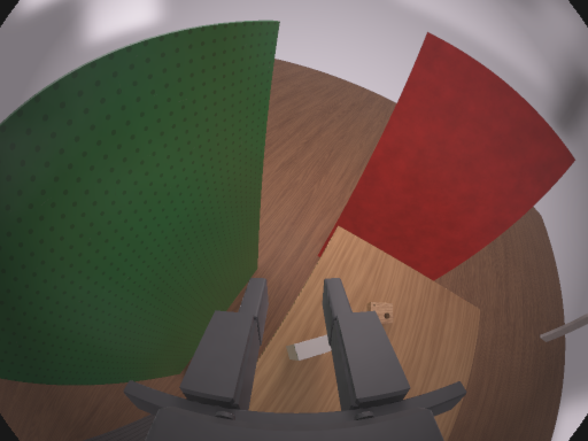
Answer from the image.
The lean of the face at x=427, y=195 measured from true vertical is 0°.
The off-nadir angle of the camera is 36°.
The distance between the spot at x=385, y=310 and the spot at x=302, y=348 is 27.4cm.
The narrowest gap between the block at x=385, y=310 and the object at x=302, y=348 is 13.2cm.
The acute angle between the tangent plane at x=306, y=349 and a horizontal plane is 0°.
